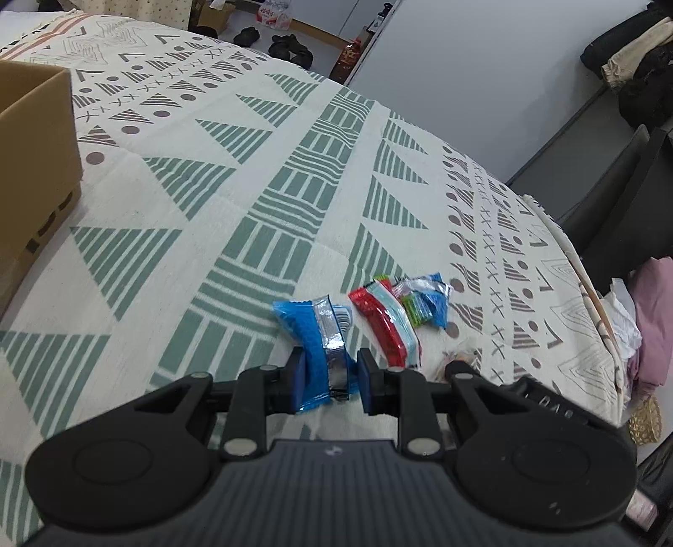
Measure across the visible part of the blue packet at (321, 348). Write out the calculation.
Physical size ≈ 4.8 cm
Opposite edges: (309, 301), (334, 398)
Size in the image = √((334 - 309)² + (398 - 301)²) = 100 px
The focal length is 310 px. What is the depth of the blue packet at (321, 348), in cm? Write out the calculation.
Distance = focal length · physical size / size in the image = 310 · 4.8 / 100 = 14.9 cm
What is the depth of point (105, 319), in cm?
13.2
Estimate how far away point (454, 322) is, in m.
0.245
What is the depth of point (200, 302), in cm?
16.4
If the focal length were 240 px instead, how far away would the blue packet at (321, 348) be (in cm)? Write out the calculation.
Distance = focal length · physical size / size in the image = 240 · 4.8 / 100 = 11.5 cm
